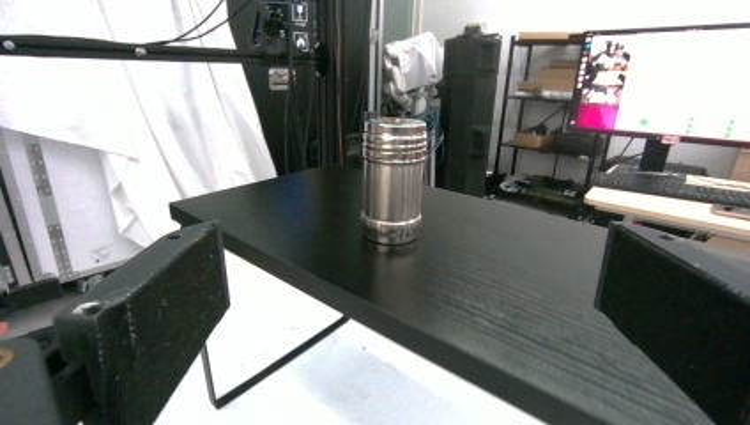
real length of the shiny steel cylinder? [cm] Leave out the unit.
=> 8.0
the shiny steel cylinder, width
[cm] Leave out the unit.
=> 3.7
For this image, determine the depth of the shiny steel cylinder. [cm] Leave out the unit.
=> 23.3
